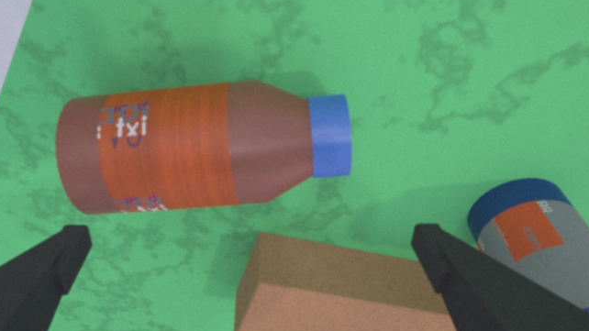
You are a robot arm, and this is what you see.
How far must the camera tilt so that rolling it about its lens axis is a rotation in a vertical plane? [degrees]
51

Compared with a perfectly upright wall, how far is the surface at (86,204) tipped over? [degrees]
76

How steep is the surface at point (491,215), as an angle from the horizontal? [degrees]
89

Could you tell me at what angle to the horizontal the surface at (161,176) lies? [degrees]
14

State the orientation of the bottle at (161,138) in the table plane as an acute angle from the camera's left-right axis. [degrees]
3

